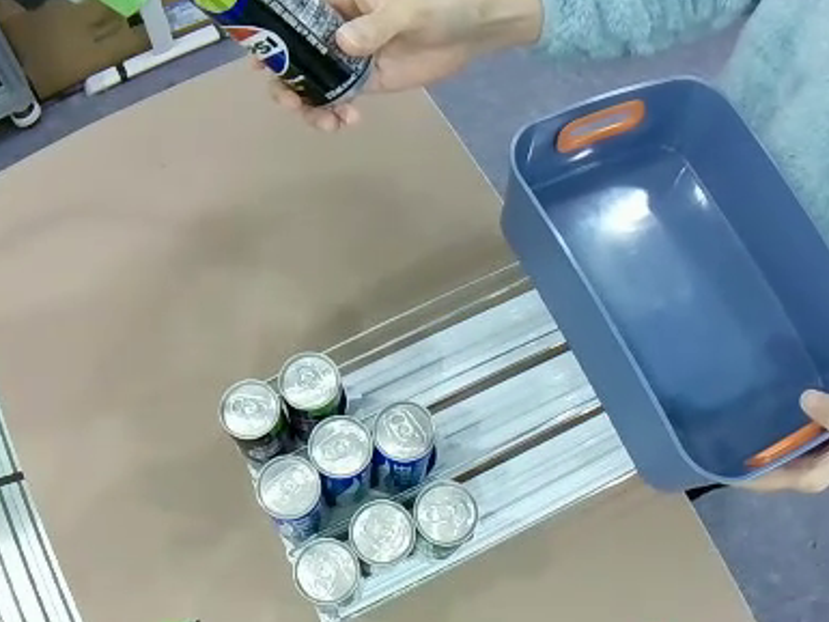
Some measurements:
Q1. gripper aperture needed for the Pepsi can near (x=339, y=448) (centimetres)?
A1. Probably around 4.7 cm.

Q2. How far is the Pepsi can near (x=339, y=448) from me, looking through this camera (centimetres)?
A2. It's roughly 61.1 cm from the lens.

